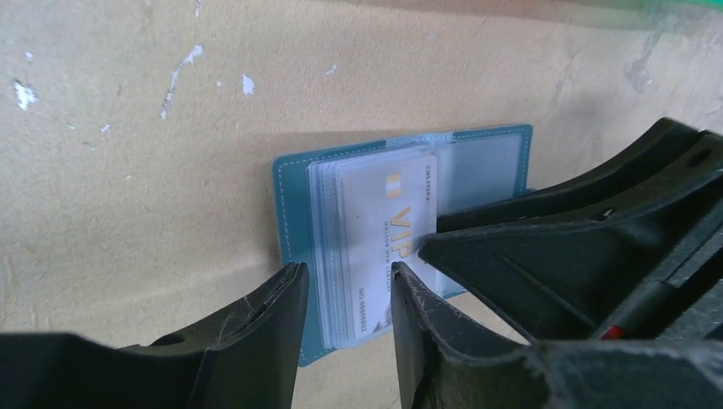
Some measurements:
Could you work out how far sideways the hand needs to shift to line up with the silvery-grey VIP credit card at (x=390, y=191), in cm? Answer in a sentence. The lateral offset of the silvery-grey VIP credit card from the gripper fingertips is 1.9 cm right.
